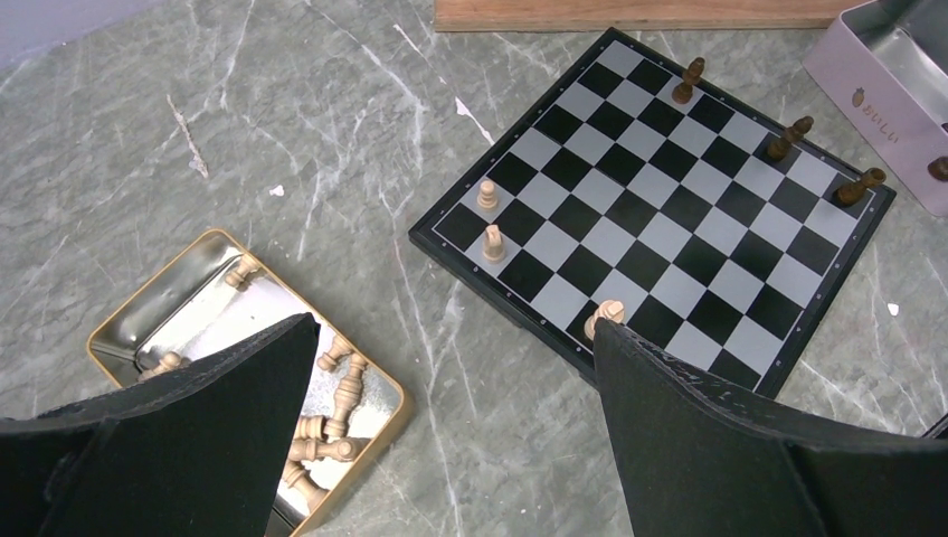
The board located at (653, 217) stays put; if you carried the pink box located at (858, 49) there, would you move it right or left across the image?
Left

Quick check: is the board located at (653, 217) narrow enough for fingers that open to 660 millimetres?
Yes

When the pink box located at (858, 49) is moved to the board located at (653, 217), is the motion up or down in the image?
Down

